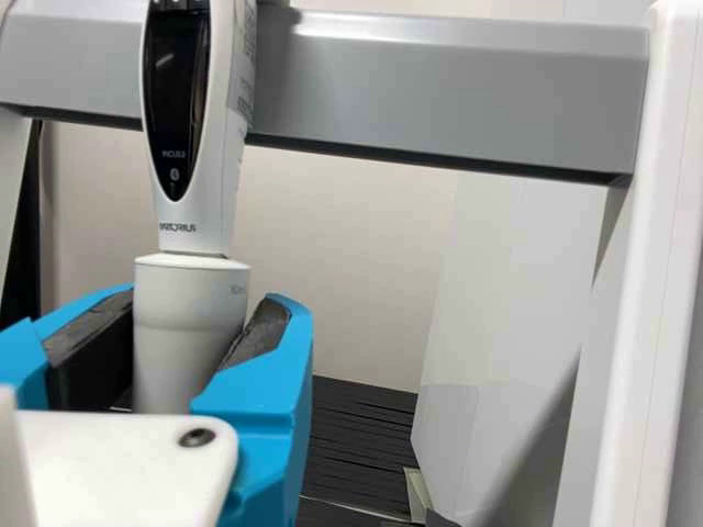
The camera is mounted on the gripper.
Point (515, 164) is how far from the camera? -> 6.4 inches.
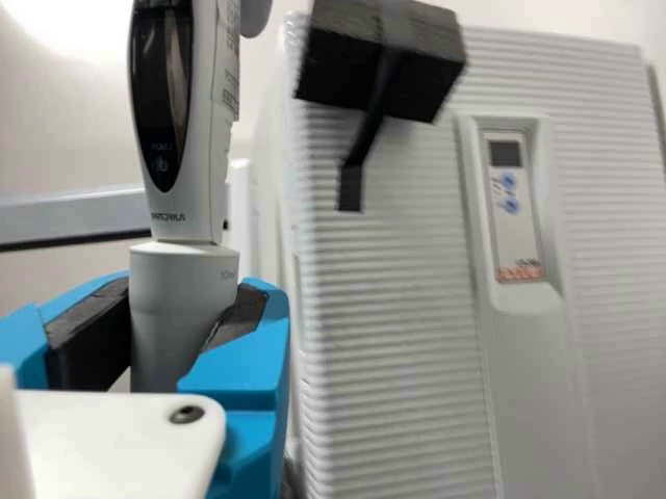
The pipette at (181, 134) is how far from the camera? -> 4.2 inches.
